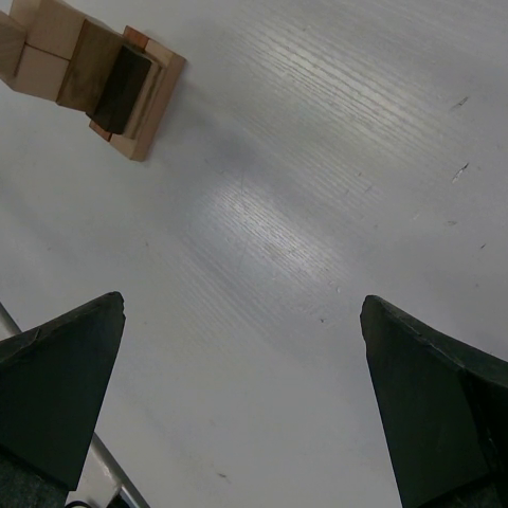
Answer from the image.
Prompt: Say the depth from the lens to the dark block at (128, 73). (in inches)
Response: 11.5

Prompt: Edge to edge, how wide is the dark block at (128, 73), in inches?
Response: 1.0

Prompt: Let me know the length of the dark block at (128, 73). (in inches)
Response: 2.4

